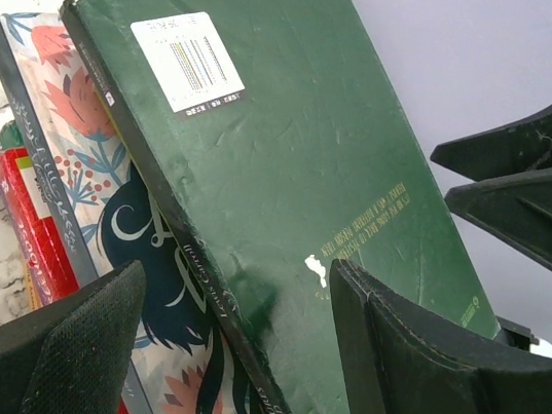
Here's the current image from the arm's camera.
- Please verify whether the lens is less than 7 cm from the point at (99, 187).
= no
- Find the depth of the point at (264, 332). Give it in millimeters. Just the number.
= 149
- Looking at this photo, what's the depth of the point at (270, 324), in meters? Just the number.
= 0.152
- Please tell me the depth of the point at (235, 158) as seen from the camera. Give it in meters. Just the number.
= 0.158
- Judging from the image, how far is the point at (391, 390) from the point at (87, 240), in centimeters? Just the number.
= 11.3
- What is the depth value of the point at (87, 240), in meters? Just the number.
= 0.153
